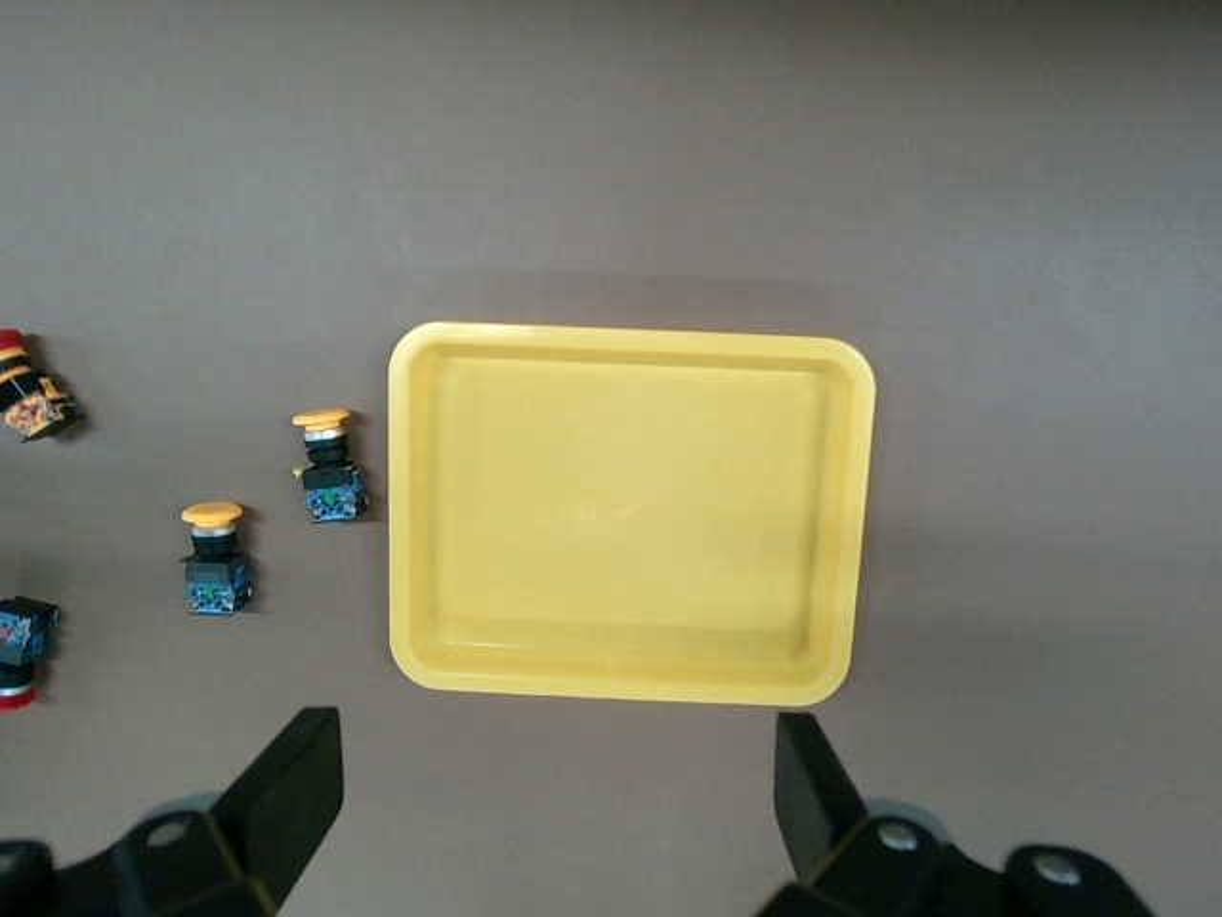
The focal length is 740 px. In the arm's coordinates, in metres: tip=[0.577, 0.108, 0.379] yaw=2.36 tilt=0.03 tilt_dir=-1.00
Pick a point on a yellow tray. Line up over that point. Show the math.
Yellow tray: at (631, 507)
Spot straight below the gripper: (612, 485)
Offset right in the image ≈ 0.013 m
Offset up in the image ≈ -0.016 m
Image right, in the arm's axes = (cos(yaw), sin(yaw)) = (cos(2.36), sin(2.36)) = (-0.710, 0.704)
Image up, in the arm's axes = (-sin(yaw), cos(yaw)) = (-0.704, -0.710)
Move = offset right · image right + offset up · image up = 0.013 · (-0.710, 0.704) + (-0.016) · (-0.704, -0.710) = (0.002, 0.021) m
Goal = tip + move = (0.577, 0.108) + (0.002, 0.021) = (0.579, 0.129) m
Length of the move = √(0.002² + 0.021²) = 0.021 m
Lined up before moving (within 0.02 m)? 0.021 ≥ 0.02, so no
